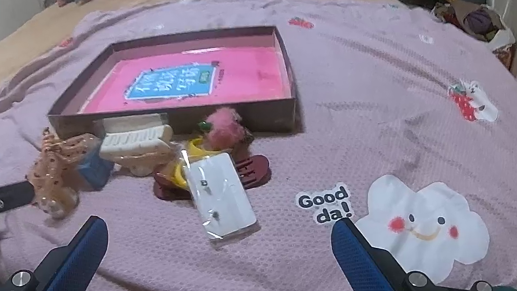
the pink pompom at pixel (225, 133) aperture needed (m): 0.03
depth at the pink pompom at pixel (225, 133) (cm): 25
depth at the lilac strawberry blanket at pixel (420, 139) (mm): 249
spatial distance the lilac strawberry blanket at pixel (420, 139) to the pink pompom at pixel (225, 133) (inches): 9
